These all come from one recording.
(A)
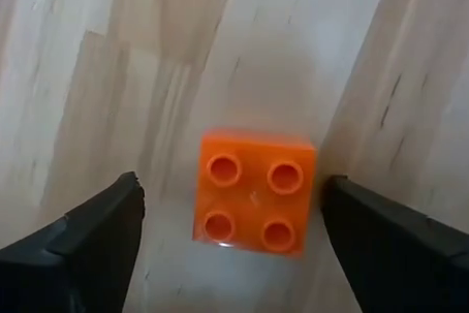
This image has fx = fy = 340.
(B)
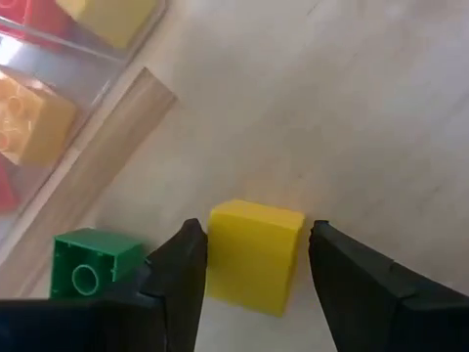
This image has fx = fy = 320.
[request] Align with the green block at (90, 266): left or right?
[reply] left
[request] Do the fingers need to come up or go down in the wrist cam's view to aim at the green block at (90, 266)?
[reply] down
